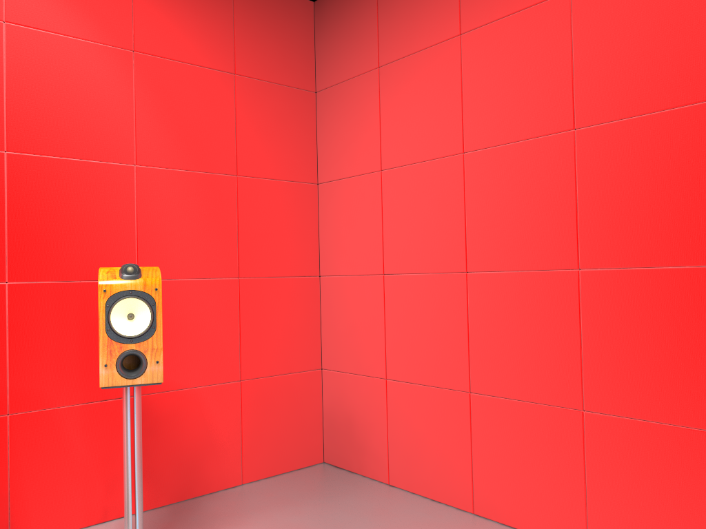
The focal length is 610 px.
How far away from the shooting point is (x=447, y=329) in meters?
2.62

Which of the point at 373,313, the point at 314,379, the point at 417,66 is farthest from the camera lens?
the point at 314,379

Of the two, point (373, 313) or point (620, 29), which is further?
point (373, 313)

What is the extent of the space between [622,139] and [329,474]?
2.07 m

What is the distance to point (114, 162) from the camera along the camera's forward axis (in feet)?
8.53

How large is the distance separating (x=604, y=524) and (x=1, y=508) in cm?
219

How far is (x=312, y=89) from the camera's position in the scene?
331 cm

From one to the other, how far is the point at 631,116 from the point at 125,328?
184 cm

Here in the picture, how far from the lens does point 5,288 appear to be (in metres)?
2.32

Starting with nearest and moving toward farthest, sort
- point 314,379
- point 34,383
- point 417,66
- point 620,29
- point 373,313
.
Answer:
point 620,29 < point 34,383 < point 417,66 < point 373,313 < point 314,379

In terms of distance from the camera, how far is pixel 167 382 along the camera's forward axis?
272 centimetres

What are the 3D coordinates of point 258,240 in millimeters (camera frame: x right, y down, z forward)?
(-470, -122, 3056)

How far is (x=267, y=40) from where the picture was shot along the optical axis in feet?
10.3

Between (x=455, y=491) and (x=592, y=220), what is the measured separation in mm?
1275

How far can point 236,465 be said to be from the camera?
9.63ft

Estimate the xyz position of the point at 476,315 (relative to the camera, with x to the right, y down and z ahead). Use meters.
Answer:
(0.51, 0.21, 2.51)

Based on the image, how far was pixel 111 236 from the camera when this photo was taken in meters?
2.58

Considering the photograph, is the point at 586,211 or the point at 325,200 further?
the point at 325,200

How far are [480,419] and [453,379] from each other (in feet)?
0.67

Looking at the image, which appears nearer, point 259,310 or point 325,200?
point 259,310

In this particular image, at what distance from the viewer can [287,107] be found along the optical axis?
3.19m

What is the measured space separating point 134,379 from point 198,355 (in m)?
0.76

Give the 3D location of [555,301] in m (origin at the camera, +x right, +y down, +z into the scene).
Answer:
(0.74, 0.14, 2.24)
